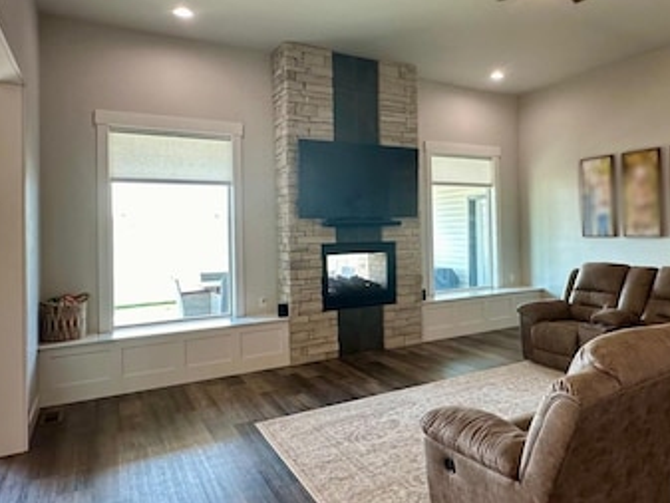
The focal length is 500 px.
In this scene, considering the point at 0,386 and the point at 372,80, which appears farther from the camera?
the point at 372,80

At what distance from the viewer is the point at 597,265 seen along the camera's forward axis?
5163 millimetres

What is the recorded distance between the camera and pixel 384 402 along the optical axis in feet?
14.1

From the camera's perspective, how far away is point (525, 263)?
7474mm

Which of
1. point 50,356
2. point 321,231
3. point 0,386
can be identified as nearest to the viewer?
point 0,386

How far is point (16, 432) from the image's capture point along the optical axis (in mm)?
4049

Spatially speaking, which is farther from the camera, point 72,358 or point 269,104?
point 269,104

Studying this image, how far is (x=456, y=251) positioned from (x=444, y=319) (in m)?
1.12

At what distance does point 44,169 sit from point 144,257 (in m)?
1.14

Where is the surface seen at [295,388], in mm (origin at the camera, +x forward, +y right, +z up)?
(4971, -280, -1249)

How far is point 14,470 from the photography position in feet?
12.4

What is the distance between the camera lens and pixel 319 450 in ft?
11.5

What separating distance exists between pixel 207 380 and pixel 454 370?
8.00 feet

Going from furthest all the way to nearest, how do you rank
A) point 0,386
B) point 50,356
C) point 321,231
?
point 321,231, point 50,356, point 0,386

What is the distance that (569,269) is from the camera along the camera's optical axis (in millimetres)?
6552

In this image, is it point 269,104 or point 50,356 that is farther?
point 269,104

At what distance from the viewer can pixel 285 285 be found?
19.5 ft

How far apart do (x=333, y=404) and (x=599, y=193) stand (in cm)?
427

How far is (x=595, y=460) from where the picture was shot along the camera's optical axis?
5.63 ft

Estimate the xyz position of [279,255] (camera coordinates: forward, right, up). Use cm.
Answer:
(607, -53, -2)

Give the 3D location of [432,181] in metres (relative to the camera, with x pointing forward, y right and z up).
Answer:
(6.83, 1.41, 0.98)

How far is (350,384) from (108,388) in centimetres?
214

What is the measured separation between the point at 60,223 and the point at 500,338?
4899 mm
